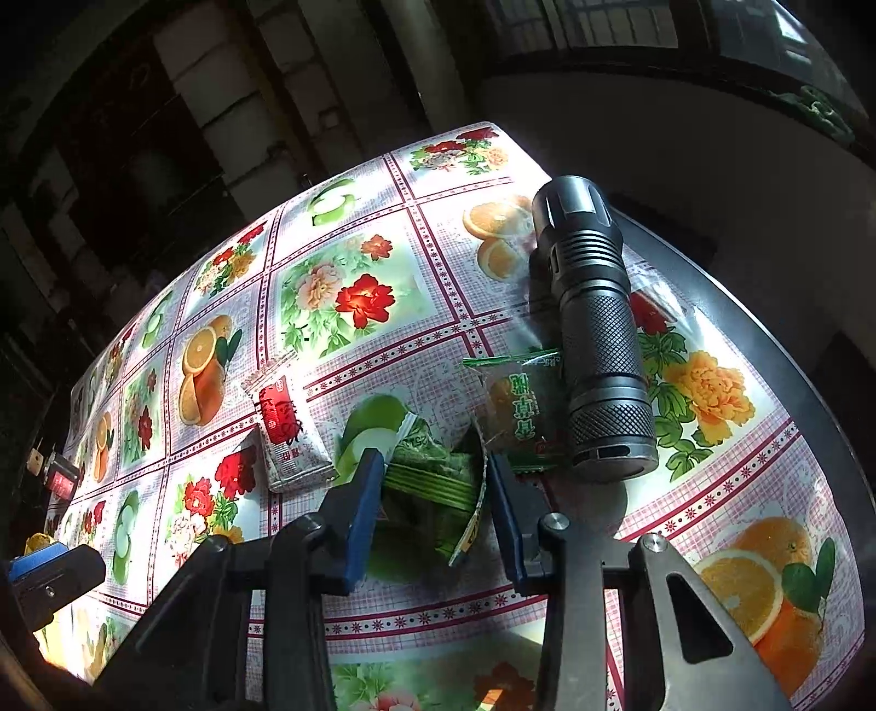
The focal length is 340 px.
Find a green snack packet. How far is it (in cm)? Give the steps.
Pixel: (524, 403)
Endpoints: (511, 356), (525, 471)
Size in the image = √((525 − 511)² + (471 − 356)²) = 116 px
Physical size ≈ 4.5 cm
Depth = focal length × physical size ÷ size in the image = 340 × 4.5 ÷ 116 = 13.2 cm
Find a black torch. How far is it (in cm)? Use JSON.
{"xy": [612, 445], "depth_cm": 9.0}
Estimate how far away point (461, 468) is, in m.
0.109
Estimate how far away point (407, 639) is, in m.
0.094
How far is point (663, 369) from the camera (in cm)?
12.4
